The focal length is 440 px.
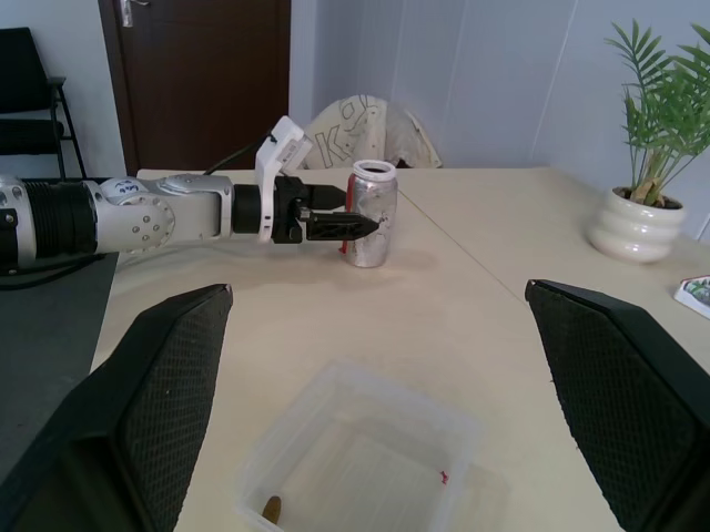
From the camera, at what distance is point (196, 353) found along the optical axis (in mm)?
81

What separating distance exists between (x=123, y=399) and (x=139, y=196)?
330mm

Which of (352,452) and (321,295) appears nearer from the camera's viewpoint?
(352,452)

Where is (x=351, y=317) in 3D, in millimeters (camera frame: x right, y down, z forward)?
(1, 49, 396)

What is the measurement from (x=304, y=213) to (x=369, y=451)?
0.218 metres

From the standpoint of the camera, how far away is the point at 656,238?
531 millimetres

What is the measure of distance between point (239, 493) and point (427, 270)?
1.017 feet

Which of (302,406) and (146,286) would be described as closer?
(302,406)

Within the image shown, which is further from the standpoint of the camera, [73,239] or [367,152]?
[367,152]

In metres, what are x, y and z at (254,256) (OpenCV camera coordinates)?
(-0.102, -0.008, 0.470)

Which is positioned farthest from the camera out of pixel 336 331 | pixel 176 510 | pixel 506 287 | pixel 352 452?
pixel 506 287

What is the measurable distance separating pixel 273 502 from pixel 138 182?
0.271m

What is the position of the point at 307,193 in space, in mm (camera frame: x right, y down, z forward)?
(-40, -67, 416)

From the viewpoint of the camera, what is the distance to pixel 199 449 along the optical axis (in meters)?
0.080

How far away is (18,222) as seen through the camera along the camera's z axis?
0.298 m

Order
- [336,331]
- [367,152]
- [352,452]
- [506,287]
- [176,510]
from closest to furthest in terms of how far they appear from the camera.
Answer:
[176,510] < [352,452] < [336,331] < [506,287] < [367,152]

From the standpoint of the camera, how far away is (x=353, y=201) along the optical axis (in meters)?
0.448

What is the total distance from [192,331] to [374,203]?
377 millimetres

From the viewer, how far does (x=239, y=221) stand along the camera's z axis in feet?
1.312

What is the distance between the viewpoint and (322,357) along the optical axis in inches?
13.65

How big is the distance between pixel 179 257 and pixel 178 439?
1.341 feet

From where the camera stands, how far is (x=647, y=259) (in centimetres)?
54.6

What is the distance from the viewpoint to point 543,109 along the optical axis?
2.966ft
